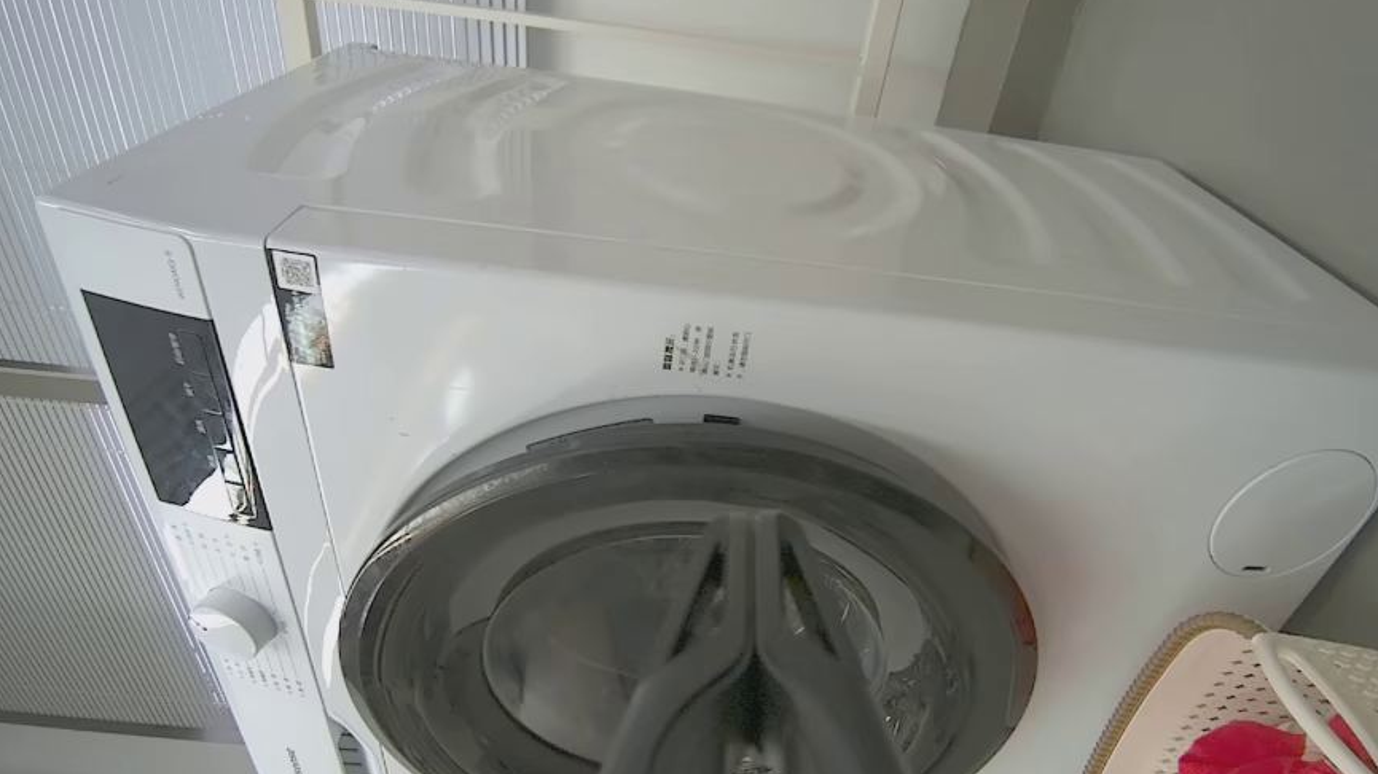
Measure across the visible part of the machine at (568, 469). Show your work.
Physical size ≈ 72.8 cm
Edges: (109, 404), (1322, 576)
Size in the image = √((1322 - 109)² + (576 - 404)²) = 1225 px
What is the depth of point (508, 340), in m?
0.404
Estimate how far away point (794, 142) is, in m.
0.612
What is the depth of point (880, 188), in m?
0.543
